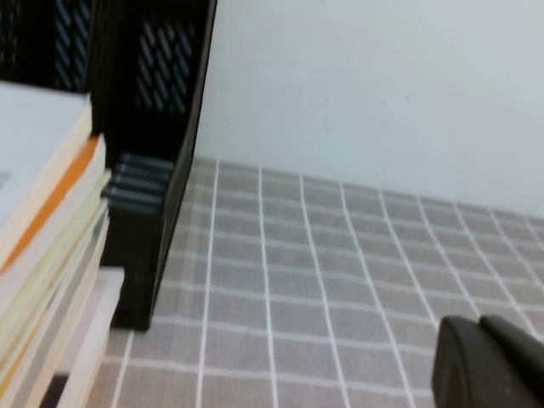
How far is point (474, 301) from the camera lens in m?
0.470

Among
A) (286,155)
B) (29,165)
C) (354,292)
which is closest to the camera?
(29,165)

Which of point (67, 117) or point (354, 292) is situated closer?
point (67, 117)

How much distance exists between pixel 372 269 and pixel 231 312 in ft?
0.506

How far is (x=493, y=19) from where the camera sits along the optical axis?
0.515 m

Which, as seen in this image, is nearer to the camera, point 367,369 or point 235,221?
point 367,369

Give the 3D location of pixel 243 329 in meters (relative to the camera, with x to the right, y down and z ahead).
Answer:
(-0.019, 0.082, 0.372)

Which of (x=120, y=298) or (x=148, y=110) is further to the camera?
(x=148, y=110)

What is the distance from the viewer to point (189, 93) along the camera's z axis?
522 mm

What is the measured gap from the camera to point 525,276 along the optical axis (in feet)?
1.739

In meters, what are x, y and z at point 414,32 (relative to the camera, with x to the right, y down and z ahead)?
(0.144, -0.183, 0.519)

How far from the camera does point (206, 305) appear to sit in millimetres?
384

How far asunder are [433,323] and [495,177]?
0.862 feet

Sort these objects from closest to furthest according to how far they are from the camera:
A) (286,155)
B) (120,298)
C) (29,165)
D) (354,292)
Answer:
(29,165) → (120,298) → (354,292) → (286,155)

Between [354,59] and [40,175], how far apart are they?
398 millimetres

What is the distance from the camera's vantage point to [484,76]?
21.49 inches

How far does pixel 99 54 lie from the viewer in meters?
0.412

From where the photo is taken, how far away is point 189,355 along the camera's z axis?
13.39 inches

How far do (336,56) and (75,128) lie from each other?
0.349m

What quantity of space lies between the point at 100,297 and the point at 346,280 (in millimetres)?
223

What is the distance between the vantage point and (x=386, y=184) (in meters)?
0.611

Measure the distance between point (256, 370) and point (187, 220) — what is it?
0.176m

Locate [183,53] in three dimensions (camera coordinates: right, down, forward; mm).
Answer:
(-84, -156, 499)
